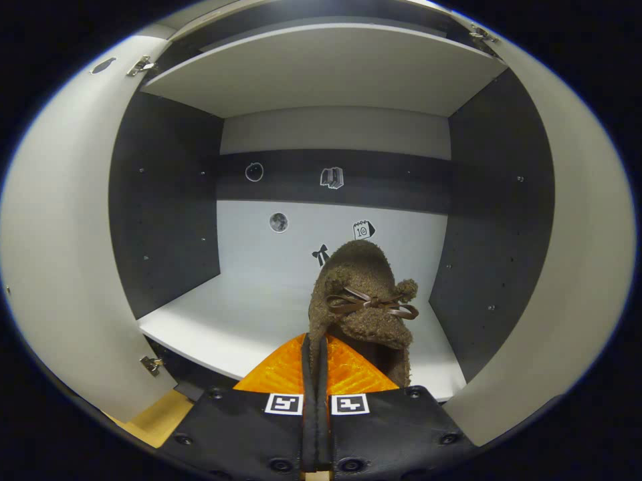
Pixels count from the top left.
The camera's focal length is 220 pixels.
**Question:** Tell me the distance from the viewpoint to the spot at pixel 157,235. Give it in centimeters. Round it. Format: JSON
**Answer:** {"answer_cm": 28}

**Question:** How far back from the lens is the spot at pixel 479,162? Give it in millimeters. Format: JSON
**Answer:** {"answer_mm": 215}

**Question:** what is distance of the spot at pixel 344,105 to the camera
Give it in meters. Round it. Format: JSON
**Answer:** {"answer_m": 0.34}

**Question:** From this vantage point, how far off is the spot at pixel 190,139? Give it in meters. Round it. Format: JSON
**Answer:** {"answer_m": 0.31}

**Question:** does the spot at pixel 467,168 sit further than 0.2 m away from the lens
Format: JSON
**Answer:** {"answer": true}

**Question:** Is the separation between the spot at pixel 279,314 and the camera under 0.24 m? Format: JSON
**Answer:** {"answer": false}

